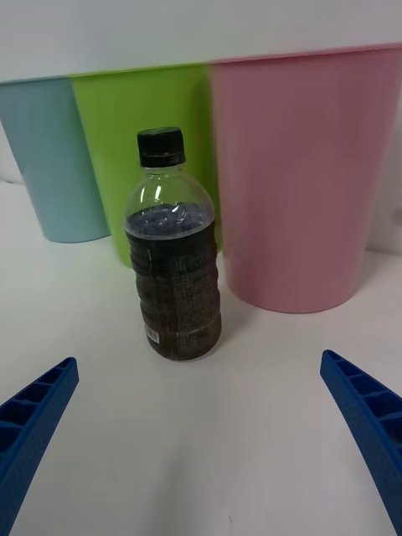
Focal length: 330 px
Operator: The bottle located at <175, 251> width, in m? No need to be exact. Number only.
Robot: 0.06
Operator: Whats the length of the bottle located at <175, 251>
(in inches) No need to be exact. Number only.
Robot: 7
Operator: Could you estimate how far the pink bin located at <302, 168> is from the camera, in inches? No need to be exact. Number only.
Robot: 10
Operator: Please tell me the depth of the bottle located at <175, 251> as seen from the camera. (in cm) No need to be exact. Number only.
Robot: 23
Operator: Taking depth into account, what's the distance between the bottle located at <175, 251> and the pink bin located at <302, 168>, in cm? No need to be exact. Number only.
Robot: 12
